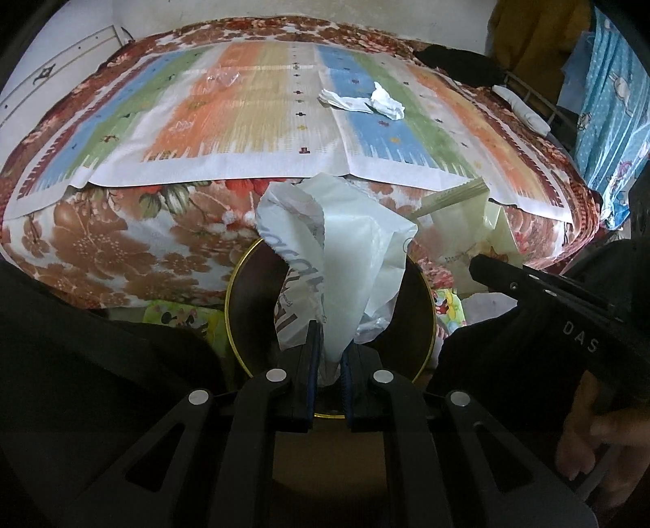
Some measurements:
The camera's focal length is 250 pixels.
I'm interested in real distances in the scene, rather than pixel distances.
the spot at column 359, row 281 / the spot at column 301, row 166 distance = 0.233 metres
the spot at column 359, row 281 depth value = 0.102 metres
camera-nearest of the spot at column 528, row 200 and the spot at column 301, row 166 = the spot at column 301, row 166
